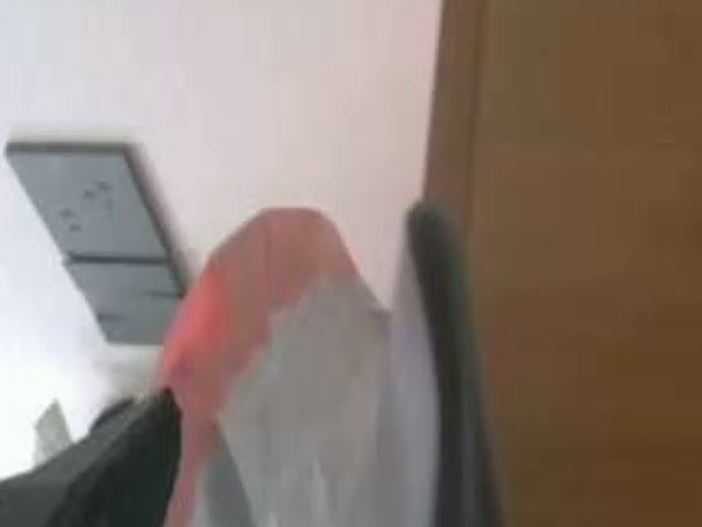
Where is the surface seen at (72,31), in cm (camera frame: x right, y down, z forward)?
(-16.1, -10.0, 50.2)

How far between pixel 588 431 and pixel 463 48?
0.338 feet

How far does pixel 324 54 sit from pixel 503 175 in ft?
0.893

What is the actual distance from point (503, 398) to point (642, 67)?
0.094 metres

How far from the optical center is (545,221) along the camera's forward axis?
212mm

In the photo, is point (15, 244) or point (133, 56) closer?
point (133, 56)

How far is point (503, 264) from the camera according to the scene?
207 millimetres

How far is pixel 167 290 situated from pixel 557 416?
19.60 inches

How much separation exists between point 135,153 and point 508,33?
14.39 inches

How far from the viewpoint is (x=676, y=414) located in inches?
7.10

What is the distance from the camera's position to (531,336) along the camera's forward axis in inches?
7.71

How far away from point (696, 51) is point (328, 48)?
271mm

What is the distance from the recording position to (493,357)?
0.195m

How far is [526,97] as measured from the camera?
23.3cm

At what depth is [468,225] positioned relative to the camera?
215 millimetres

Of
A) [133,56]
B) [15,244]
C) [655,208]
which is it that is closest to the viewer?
[655,208]

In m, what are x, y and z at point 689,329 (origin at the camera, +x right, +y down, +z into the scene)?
(0.084, 0.012, 0.190)

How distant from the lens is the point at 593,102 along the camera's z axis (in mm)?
228

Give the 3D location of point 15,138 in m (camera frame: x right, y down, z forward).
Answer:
(-0.222, -0.060, 0.569)

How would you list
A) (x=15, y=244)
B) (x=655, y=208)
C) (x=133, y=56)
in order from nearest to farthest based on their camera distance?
(x=655, y=208)
(x=133, y=56)
(x=15, y=244)

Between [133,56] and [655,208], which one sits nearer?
[655,208]

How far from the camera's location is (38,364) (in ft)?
2.454
